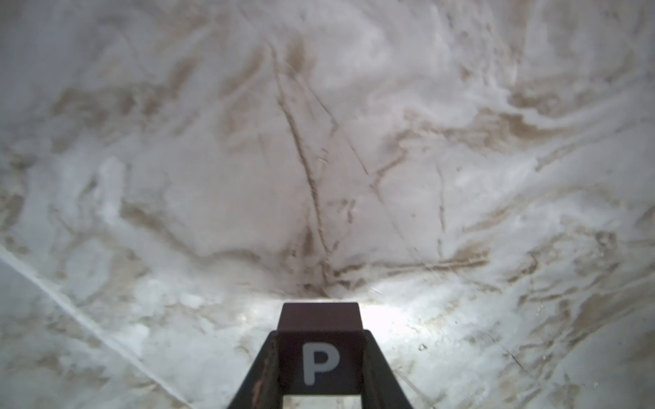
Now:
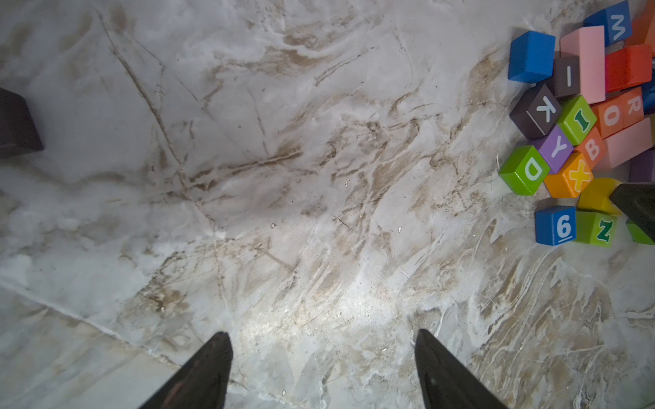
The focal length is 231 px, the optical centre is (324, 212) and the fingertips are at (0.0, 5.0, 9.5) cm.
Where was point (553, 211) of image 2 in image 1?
out of view
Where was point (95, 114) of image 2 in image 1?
[243, 178]
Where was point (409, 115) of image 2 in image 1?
out of view
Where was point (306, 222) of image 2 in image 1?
[466, 351]
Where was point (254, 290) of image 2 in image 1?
out of view
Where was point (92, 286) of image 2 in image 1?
[202, 371]
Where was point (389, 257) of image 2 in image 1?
out of view
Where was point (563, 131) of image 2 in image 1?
out of view
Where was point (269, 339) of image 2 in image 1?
out of view
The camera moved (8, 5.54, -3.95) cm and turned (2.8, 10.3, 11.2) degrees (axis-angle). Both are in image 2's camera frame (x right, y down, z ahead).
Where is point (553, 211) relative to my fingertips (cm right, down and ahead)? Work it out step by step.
Match in image 1: out of view, so can't triangulate
Depth ≈ 21.2 cm
Right of the camera ≈ 21.2 cm
Down from the camera ≈ -0.1 cm
Offset = (right, down, depth) - fingertips = (21.2, -0.1, 21.2) - (0.0, 5.0, 9.5) = (21.2, -5.1, 11.7) cm
Between the fingers? no
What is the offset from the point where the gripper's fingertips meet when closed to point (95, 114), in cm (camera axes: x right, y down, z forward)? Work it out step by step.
Match in image 1: (243, 178)
Lens distortion: small
With the camera's turn undone = (243, 178) rotated by (-2.8, -10.3, -11.2) degrees = (189, 209)
Disparity in y = 209 - 114 = 95 px
Pixels from centre = 209 - 212 = -3 px
Depth = (focal length · move down - pixels from centre · move ahead) / disparity = (231 · 5.54 - (-3) · (-3.95)) / 95 = (1279.74 - 11.85) / 95 = 1267.89 / 95 = 13.3 cm
Right of the camera ≈ -13.2 cm
Down from the camera ≈ -5.4 cm
Offset = (right, down, depth) - fingertips = (-13.2, -5.4, 13.3) - (0.0, 5.0, 9.5) = (-13.2, -10.4, 3.8) cm
Between the fingers? no
